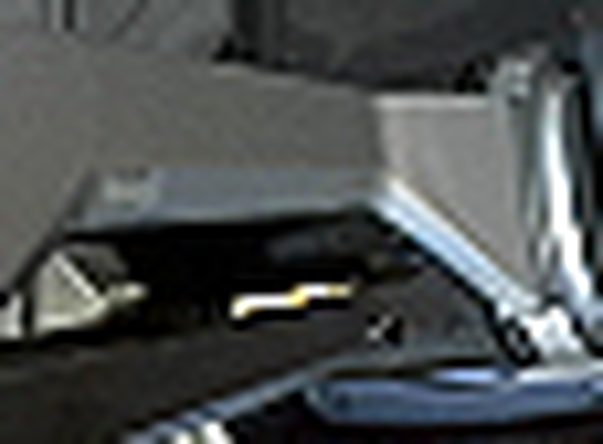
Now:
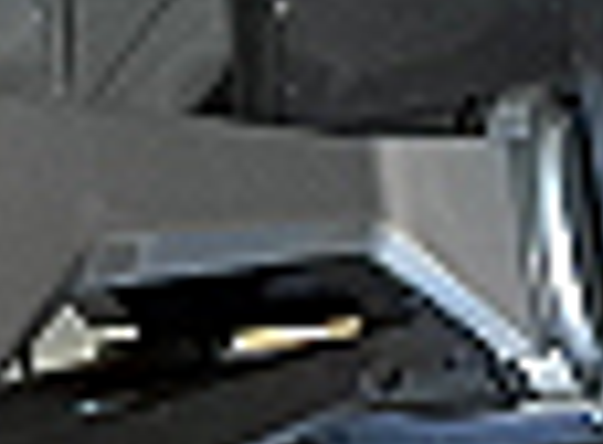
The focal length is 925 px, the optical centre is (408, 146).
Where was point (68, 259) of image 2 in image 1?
[72, 186]
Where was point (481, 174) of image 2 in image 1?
[483, 130]
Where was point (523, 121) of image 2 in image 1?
[524, 80]
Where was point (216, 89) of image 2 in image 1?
[216, 60]
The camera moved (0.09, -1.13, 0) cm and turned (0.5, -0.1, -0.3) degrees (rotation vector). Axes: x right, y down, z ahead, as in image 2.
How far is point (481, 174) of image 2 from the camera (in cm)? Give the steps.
In image 1: (483, 130)
Lens distortion: small
Without the rotation = (483, 130) rotated by (-0.5, 0.1, 0.3) degrees = (485, 138)
Disparity in y = 138 - 174 = -36 px
Pixels from centre = 138 - 146 = -8 px
Depth = (focal length * move down - pixels from centre * move ahead) / disparity = (925 * (-1.13) - (-8) * 0) / (-36) = (-1045.25 - 0) / (-36) = -1045.25 / (-36) = 29.0 cm
